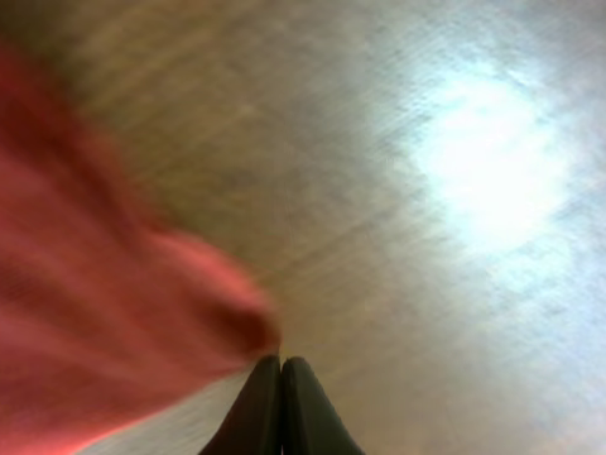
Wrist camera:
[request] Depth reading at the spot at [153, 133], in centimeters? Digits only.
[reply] 6.2
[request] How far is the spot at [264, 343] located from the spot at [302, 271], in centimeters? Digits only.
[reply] 2.2
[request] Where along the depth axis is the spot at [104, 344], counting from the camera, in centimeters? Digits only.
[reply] 8.4
